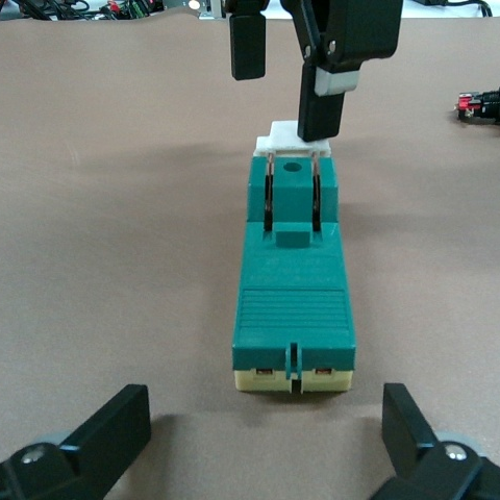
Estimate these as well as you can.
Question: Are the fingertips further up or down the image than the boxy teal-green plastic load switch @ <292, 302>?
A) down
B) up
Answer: A) down

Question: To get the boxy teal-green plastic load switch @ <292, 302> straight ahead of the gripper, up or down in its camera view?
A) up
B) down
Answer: A) up

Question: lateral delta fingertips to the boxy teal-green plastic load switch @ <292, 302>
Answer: Right: 1 cm.

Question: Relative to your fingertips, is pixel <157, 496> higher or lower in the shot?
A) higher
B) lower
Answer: B) lower

